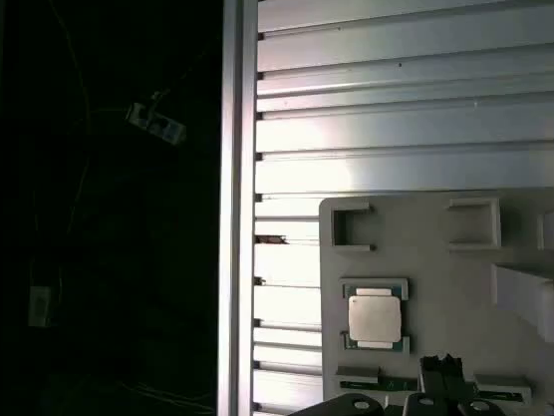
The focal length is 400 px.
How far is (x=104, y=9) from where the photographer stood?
1489 mm

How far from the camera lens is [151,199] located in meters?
1.342

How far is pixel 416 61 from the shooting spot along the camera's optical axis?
0.337 m

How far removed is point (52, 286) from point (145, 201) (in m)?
0.533

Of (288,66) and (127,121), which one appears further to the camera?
(127,121)

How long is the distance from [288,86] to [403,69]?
0.103m

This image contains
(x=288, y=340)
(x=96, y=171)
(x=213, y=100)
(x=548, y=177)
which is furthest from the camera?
(x=96, y=171)

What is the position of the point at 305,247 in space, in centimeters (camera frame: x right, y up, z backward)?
(2.6, -3.6, -35.4)

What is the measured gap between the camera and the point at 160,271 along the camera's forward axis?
130.8cm

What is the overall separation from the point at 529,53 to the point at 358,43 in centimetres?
13.8

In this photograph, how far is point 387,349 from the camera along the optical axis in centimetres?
31.6

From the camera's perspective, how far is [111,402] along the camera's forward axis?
1.345 m

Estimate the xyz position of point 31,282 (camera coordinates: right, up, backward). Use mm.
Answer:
(-950, -290, -1532)

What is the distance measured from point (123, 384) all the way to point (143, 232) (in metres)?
0.523

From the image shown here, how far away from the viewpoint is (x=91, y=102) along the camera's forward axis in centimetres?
147.8

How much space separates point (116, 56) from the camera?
1448mm

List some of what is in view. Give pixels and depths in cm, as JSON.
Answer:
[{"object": "tray", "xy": [449, 275], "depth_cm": 31.1}, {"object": "ribbed table", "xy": [419, 96], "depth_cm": 33.4}, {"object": "cpu", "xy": [375, 317], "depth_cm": 31.3}]

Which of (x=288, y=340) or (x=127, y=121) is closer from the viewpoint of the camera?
(x=288, y=340)
